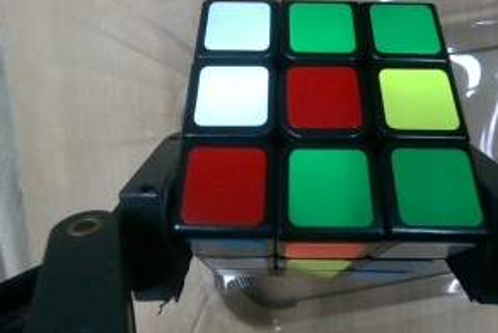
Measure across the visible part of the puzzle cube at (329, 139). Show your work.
True size ~ 5.9 cm
Opposite edges: (183, 136), (466, 142)
Apparent size = sqrt((466 - 183)**2 + (142 - 136)**2) = 283 px
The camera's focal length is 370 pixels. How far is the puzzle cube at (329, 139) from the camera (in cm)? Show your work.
Distance = focal length * true size / apparent size = 370 * 5.9 / 283 = 7.7 cm
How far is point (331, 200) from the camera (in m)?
0.071
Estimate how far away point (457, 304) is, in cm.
17.8
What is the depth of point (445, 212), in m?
0.070
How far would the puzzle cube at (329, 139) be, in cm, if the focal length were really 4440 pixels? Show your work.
Distance = focal length * true size / apparent size = 4440 * 5.9 / 283 = 92.6 cm
